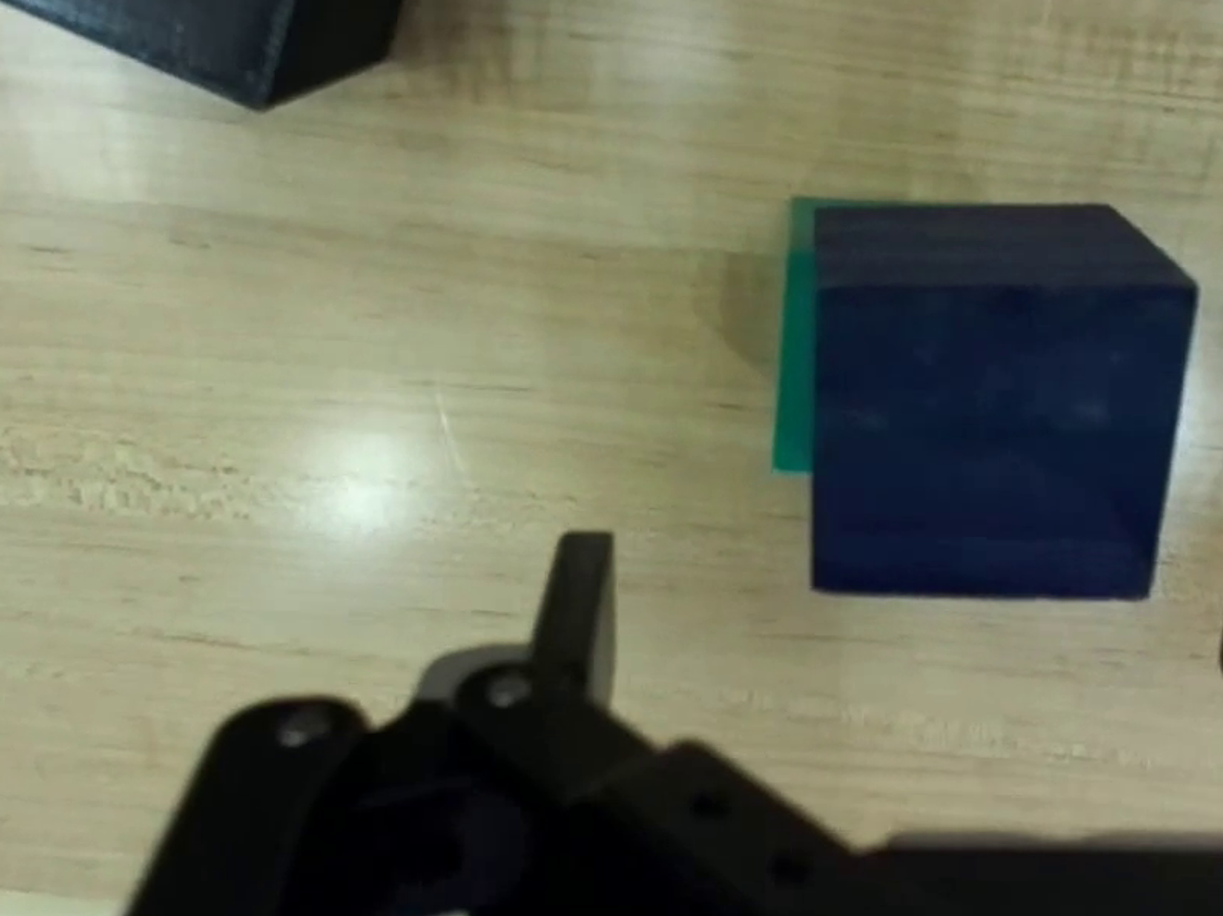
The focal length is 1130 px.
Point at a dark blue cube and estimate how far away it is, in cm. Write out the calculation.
Position in the image: (1005, 310)
Edge pixels: (816, 398), (1178, 403)
Size in pixels = √((1178 - 816)² + (403 - 398)²) = 362 px
Actual size ≈ 4.9 cm
Distance from the camera = focal length × actual size / size in pixels = 1130 × 4.9 / 362 = 15.3 cm
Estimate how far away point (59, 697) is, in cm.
30.0
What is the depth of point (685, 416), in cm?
26.2
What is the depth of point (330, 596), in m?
0.28
